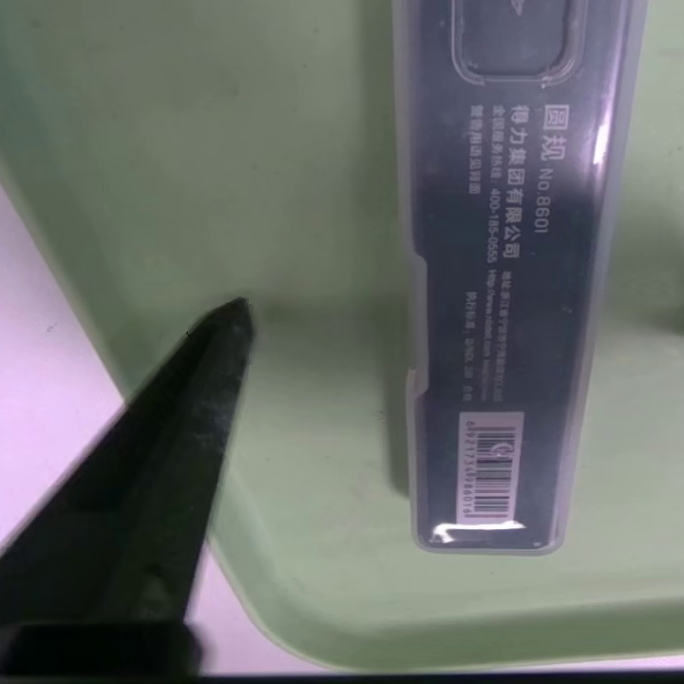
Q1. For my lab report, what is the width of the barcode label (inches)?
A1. I'd put it at 0.5 in.

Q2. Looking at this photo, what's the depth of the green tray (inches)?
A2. Estimated at 4.3 in.

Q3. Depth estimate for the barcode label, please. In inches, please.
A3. Around 5.0 in.

